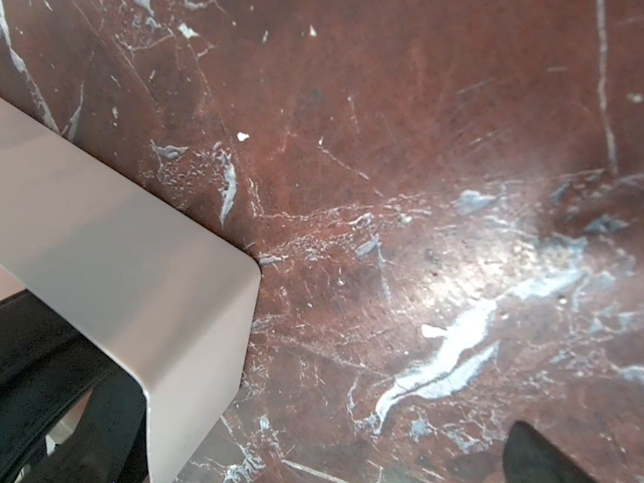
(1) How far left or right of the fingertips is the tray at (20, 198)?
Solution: From here, 12.8 cm to the left.
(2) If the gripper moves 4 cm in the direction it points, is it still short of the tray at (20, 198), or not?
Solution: yep
